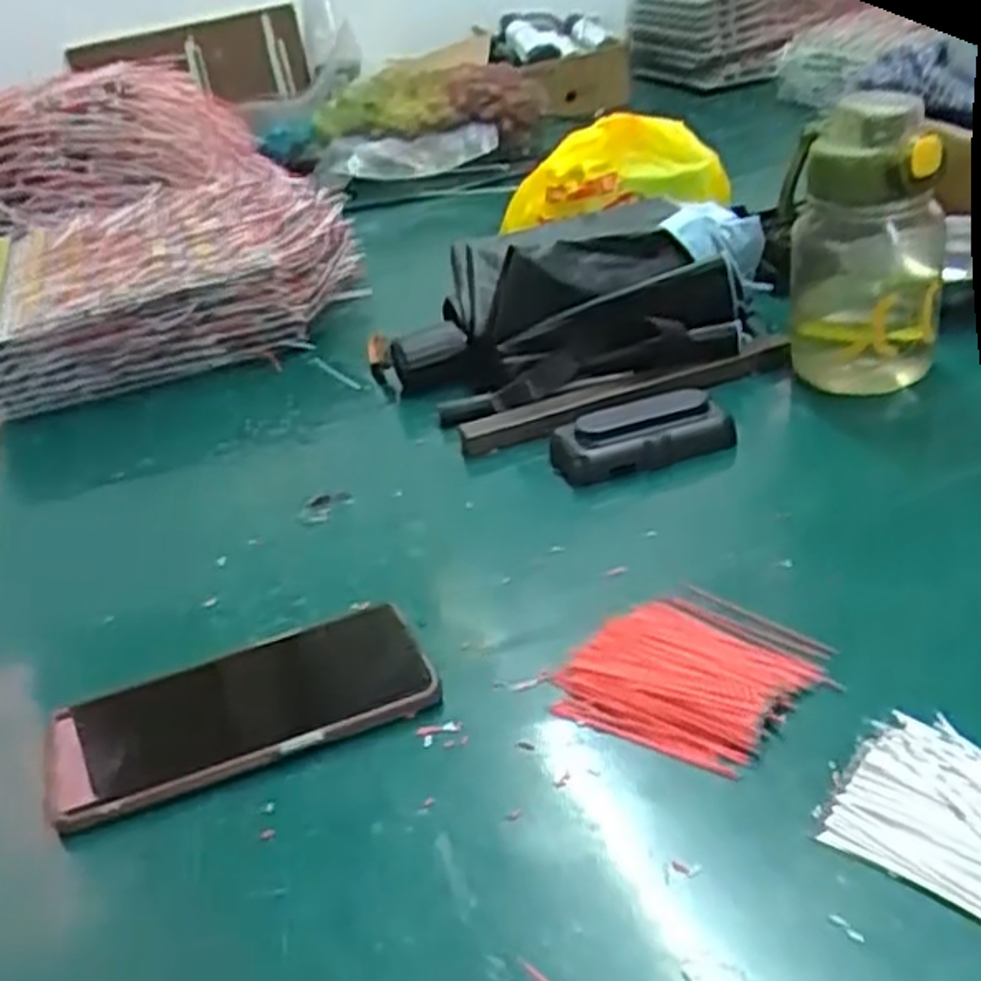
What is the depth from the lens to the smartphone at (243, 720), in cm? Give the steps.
Opposite edges: (44, 779), (423, 653)
True span across the line of sight ≈ 17.9 cm
Span in the image = sqrt((423 - 44)^2 + (779 - 653)^2) = 399 px
Focal length ≈ 990 px
Distance from the camera = focal length * true span / span in the image = 990 * 17.9 / 399 = 44.4 cm
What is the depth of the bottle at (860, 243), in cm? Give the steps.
Opposite edges: (867, 90), (867, 397)
True span across the line of sight ≈ 18.7 cm
Span in the image = 397 - 90 = 307 px
Distance from the camera = focal length * true span / span in the image = 990 * 18.7 / 307 = 60.3 cm
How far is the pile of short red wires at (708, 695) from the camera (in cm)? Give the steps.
Opposite edges: (552, 711), (831, 653)
True span across the line of sight ≈ 12.2 cm
Span in the image = sqrt((831 - 552)^2 + (711 - 653)^2) = 285 px
Distance from the camera = focal length * true span / span in the image = 990 * 12.2 / 285 = 42.4 cm
